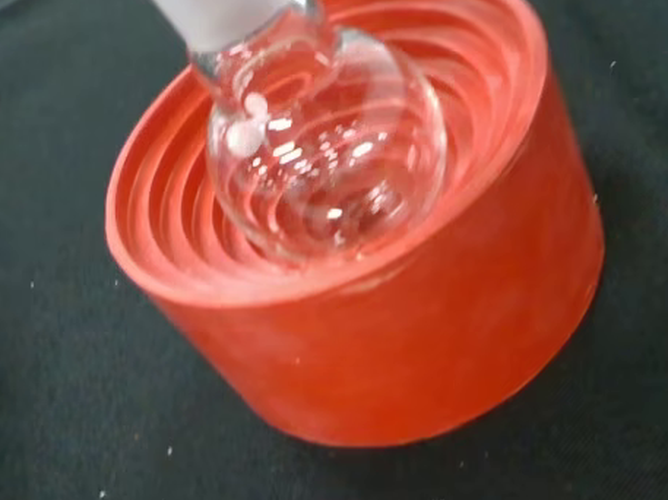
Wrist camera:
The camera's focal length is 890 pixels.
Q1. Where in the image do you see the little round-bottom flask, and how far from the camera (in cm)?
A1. 314,142, 17.0 cm

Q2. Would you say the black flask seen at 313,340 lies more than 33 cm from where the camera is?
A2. not in frame

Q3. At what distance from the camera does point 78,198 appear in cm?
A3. around 28.3 cm

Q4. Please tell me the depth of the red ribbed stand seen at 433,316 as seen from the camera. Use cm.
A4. around 15.5 cm

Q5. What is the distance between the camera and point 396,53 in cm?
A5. around 17.9 cm

